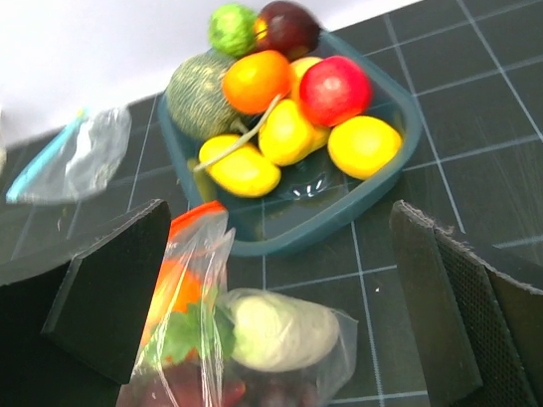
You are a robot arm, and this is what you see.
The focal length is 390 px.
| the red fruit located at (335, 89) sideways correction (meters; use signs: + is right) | 0.05 |
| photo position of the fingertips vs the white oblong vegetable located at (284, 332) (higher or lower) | higher |
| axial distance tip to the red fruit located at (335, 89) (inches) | 9 |
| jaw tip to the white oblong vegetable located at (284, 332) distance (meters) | 0.16 |
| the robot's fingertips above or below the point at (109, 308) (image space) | above |
